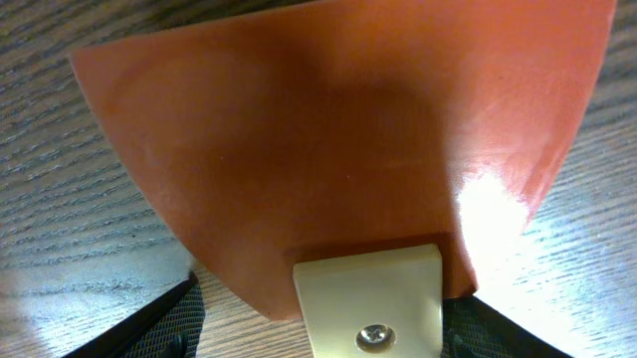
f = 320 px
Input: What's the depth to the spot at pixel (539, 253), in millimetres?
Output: 90
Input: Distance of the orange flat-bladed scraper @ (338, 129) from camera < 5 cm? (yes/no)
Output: no
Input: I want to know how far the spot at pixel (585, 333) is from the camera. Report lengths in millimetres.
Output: 101
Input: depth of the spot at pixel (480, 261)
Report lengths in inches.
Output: 3.4
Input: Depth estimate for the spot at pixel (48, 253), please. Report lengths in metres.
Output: 0.090
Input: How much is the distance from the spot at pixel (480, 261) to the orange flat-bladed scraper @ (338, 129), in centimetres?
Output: 5.3
